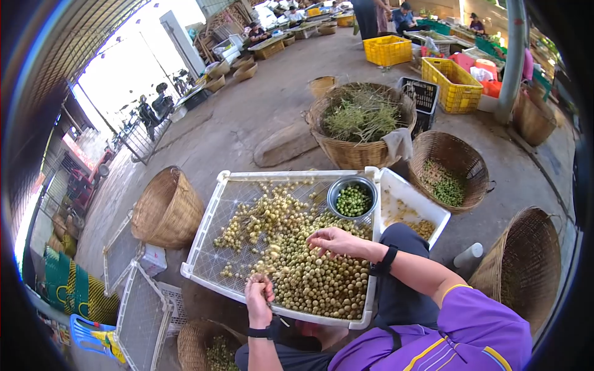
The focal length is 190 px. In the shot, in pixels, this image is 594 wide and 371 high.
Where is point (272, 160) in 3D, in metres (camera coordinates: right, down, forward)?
(-0.184, -0.178, 1.419)

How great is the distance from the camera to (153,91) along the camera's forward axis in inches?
161.61

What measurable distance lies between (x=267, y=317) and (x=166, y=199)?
1508 mm

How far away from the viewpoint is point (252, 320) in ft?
1.039

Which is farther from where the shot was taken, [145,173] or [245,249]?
[145,173]

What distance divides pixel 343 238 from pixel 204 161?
1.826 meters

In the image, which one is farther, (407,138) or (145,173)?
(145,173)

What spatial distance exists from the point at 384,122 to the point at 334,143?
0.249 meters

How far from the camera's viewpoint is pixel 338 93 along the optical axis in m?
1.063

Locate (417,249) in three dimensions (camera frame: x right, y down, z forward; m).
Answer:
(0.322, 0.176, 0.413)

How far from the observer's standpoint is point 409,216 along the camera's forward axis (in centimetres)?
85.7

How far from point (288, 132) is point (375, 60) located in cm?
147.9

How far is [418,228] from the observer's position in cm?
80.4

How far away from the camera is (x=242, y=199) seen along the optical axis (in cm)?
90.1

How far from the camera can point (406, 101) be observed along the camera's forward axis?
33.67 inches

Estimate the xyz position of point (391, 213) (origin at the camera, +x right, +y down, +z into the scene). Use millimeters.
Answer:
(501, 159, 918)

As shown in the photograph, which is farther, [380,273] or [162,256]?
[162,256]

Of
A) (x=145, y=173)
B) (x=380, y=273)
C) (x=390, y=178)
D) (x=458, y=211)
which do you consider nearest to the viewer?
(x=380, y=273)

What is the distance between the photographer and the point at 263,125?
1.845 metres

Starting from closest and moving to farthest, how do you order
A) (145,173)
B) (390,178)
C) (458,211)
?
(458,211) → (390,178) → (145,173)

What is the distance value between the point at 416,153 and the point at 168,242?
5.426 feet

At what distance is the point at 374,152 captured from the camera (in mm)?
784

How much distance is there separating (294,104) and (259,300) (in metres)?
1.958
